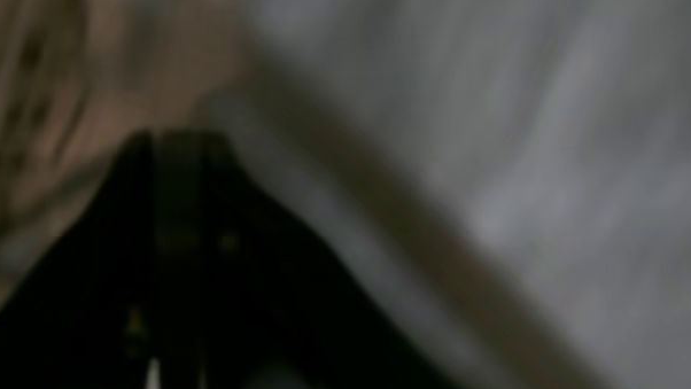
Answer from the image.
Could you estimate how far the spot at pixel (199, 44) is from the camera? Measure in millimetres. A rough figure will do. 123mm
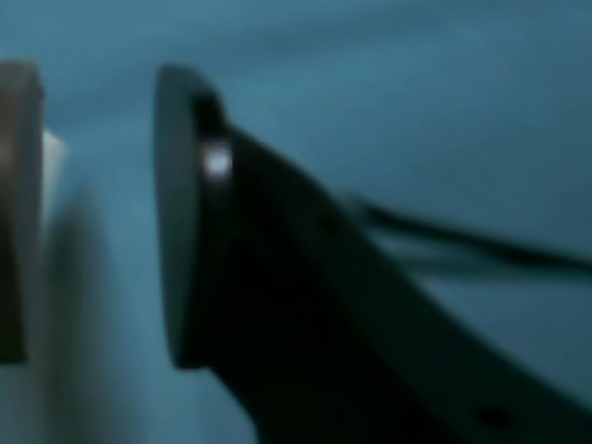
Could you estimate how far the spot at pixel (556, 9) is from the camera? Measure in millimetres. A rough figure will do. 164mm
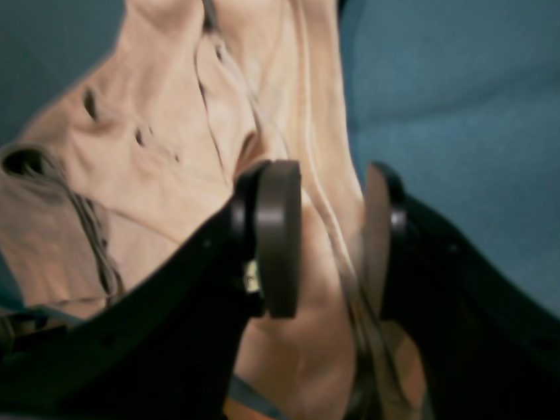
Could you estimate how far the spot at pixel (513, 201) is from the camera? Measure in millimetres. A rough figure will do. 102mm
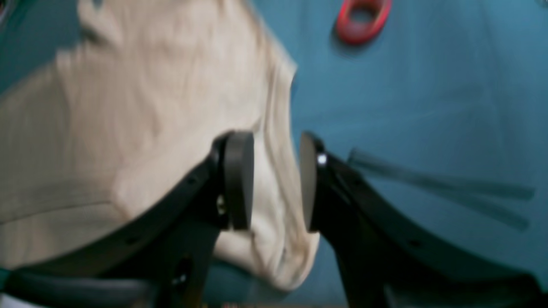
Could you estimate how far the spot at pixel (409, 14) is from the camera? Measure in millimetres. A rough figure will do. 229mm
